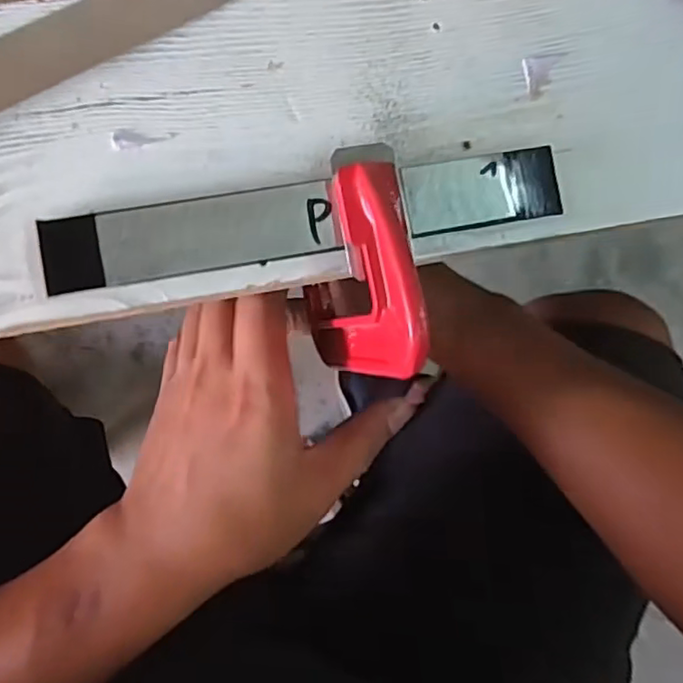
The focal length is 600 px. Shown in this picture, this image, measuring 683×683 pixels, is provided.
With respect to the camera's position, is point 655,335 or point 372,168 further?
point 655,335

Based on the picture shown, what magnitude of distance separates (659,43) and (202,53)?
184mm

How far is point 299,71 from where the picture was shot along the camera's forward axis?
0.228 meters

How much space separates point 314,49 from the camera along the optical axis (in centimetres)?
22.9

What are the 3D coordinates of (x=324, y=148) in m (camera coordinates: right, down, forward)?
(-0.009, -0.075, 0.231)

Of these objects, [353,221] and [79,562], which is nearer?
[353,221]

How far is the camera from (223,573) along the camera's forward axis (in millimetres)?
261

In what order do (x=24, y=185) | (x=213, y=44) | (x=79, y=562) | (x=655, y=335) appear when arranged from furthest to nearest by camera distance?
(x=655, y=335) → (x=79, y=562) → (x=213, y=44) → (x=24, y=185)

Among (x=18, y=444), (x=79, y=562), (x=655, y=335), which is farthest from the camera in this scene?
(x=655, y=335)

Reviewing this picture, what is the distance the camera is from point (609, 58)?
0.264 metres

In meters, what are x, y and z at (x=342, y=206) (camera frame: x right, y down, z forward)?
(-0.002, -0.050, 0.223)

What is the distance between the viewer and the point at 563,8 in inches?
10.14

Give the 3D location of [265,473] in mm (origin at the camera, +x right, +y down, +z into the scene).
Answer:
(-36, 56, 261)

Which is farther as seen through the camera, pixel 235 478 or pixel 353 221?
pixel 235 478

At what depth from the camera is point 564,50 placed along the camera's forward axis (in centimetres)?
25.9

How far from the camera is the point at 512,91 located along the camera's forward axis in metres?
0.255

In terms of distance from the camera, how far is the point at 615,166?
266 mm

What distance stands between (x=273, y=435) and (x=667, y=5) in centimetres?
23.7

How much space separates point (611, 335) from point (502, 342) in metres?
0.155

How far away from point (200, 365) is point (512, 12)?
198mm

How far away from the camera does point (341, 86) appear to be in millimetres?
233

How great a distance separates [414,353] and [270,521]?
4.11 inches

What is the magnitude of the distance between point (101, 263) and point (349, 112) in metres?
0.113
